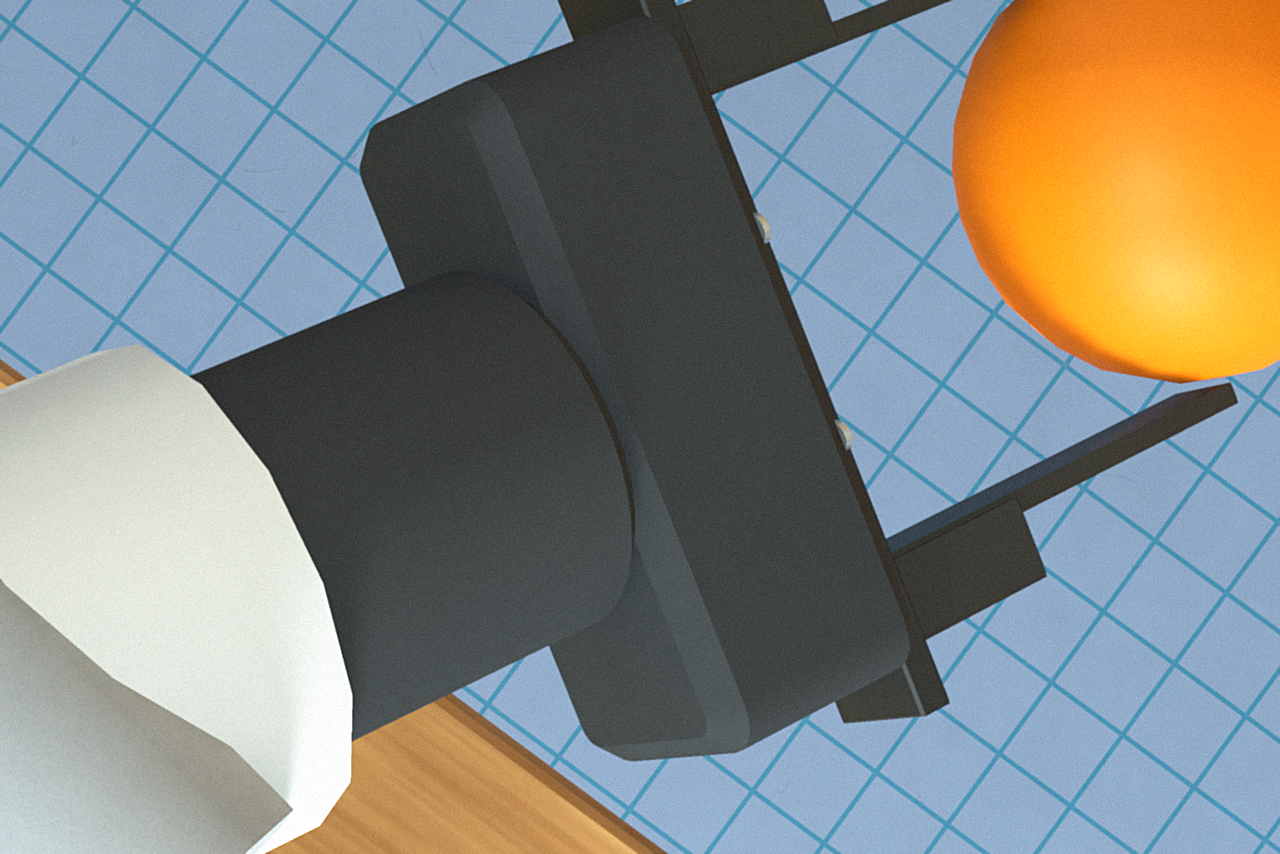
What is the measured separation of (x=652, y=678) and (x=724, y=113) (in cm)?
116.1

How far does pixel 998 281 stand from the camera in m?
0.57

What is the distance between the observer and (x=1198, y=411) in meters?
0.56

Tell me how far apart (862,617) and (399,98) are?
116.8 centimetres

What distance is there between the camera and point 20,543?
17.00 inches

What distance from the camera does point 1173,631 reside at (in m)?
1.64

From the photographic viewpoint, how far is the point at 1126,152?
53.7cm

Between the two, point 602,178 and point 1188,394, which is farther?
point 1188,394

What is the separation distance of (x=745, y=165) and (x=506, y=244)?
116.2cm

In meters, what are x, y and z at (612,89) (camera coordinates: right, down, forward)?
(-0.004, -0.050, 0.496)

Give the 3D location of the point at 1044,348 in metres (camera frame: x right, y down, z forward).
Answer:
(0.197, -0.038, 1.644)

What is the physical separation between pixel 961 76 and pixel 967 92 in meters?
1.09

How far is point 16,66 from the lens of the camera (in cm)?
165.0

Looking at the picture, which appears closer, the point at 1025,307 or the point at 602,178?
the point at 602,178

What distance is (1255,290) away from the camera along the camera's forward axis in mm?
544

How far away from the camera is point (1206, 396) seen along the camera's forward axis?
22.28 inches

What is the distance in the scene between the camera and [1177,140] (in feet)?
1.76

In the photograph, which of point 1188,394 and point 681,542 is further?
point 1188,394

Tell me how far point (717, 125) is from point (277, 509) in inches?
4.07

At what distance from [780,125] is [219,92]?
27.5 centimetres

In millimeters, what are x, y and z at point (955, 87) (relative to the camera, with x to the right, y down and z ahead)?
(154, -166, 1649)
